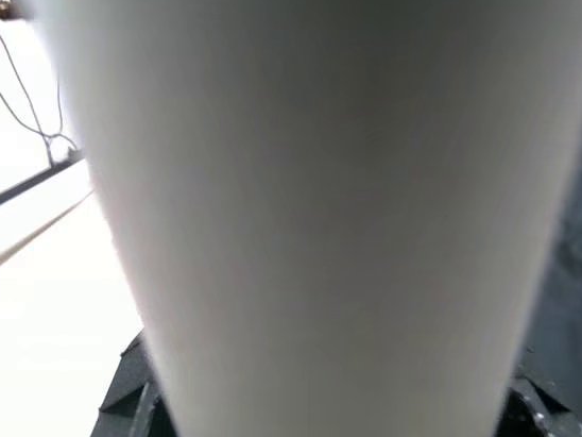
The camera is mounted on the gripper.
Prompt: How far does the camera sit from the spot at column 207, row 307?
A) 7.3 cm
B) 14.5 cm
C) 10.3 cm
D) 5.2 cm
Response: D) 5.2 cm

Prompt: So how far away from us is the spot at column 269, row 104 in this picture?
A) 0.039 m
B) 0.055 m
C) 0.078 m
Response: A) 0.039 m

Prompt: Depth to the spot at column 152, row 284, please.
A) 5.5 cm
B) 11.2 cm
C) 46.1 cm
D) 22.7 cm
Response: A) 5.5 cm

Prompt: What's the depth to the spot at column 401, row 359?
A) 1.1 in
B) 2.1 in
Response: B) 2.1 in

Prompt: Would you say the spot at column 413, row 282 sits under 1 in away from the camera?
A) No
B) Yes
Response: A) No

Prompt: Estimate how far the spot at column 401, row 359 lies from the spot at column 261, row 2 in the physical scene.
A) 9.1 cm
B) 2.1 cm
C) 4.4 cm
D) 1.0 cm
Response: C) 4.4 cm

